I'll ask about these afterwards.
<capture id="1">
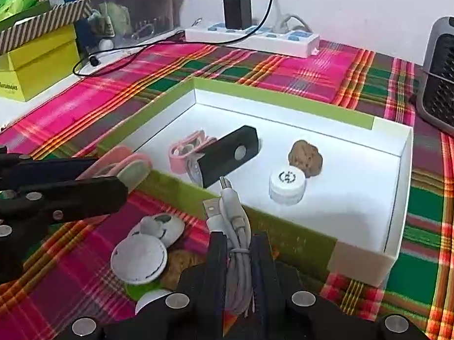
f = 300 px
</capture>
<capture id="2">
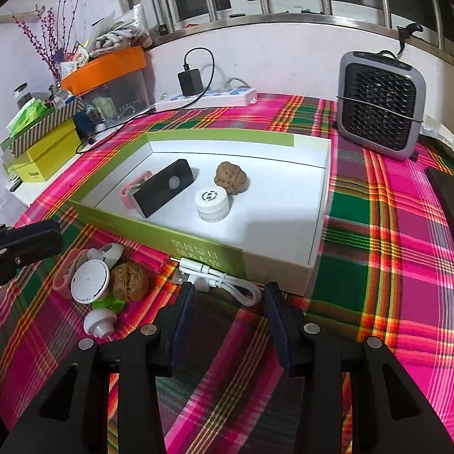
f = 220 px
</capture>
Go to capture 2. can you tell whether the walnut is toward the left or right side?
Left
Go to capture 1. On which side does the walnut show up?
Right
